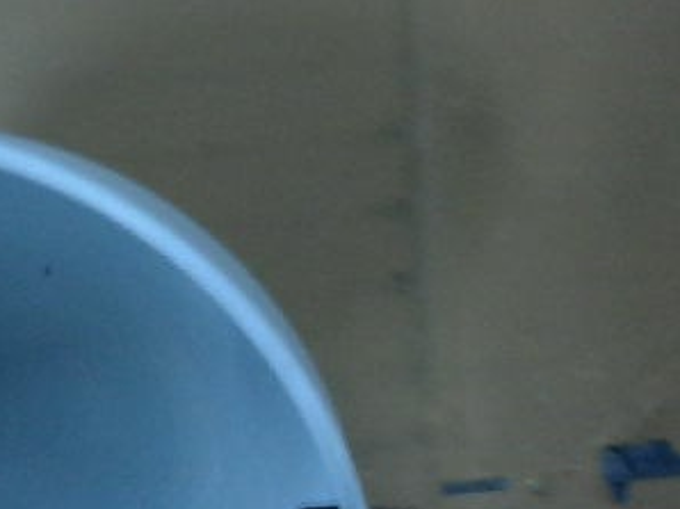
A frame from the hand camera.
The camera is separated from the spot at pixel <295, 28> by 0.264 metres.
The camera is separated from the spot at pixel <122, 304> by 0.206 metres.
The camera is separated from the spot at pixel <309, 325> by 0.274 metres.
The camera is separated from the spot at pixel <261, 265> by 0.272 metres.
